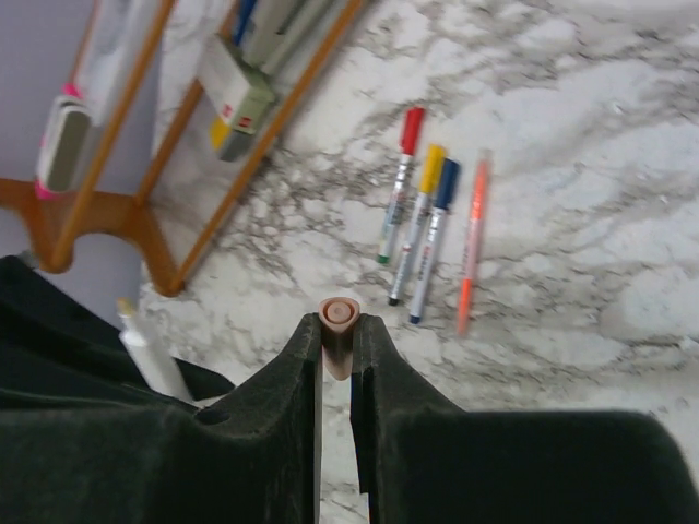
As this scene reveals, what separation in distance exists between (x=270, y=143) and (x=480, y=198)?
28.1 centimetres

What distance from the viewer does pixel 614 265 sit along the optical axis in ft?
1.016

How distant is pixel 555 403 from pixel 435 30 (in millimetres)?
322

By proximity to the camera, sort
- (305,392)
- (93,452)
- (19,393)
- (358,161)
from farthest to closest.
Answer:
(358,161)
(19,393)
(305,392)
(93,452)

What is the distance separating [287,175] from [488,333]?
11.35 inches

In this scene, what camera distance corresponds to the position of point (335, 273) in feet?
1.577

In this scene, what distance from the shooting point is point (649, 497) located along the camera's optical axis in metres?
0.030

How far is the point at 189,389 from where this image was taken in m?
0.215

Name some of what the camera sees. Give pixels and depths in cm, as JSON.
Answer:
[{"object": "salmon-orange pen", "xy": [471, 234], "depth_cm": 37.7}, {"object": "pale pink pen cap", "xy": [340, 326], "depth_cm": 13.2}]

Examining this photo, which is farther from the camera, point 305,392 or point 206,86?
point 206,86

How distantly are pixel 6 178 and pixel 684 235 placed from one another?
0.769 m

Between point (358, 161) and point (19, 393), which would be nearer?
point (19, 393)

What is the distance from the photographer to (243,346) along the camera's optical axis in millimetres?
584

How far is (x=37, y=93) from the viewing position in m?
0.663

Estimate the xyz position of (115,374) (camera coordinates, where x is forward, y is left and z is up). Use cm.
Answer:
(21.9, 10.7, -5.2)

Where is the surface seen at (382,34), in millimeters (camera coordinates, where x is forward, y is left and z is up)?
(450, -32, 217)

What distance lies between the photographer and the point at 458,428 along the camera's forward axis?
3.3 centimetres

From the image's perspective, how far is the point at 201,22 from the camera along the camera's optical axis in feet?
2.190
